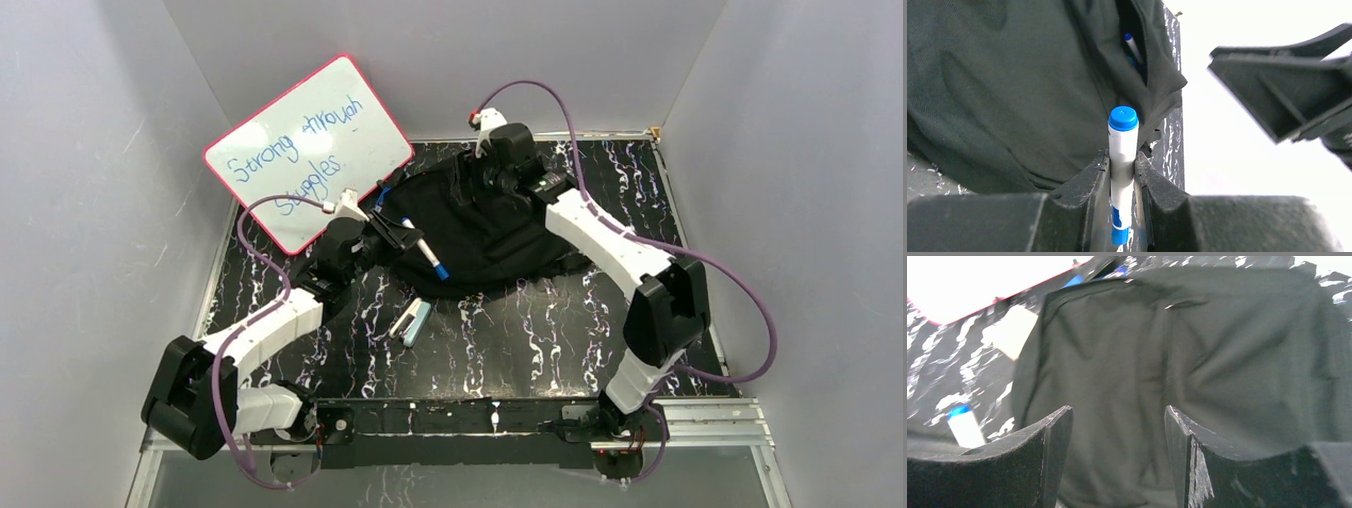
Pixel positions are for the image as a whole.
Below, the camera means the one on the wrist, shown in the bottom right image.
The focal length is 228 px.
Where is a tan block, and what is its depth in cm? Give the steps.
Location: (1012, 332)
Endpoints: (997, 348), (1025, 308)
Size in pixels = √((1025 − 997)² + (348 − 308)²) = 49 px
Real size ≈ 8.9 cm
Distance = focal length × real size / size in pixels = 228 × 8.9 / 49 = 41.4 cm
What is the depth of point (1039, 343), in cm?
31.6
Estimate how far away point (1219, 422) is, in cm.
25.1
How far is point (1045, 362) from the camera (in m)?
0.335
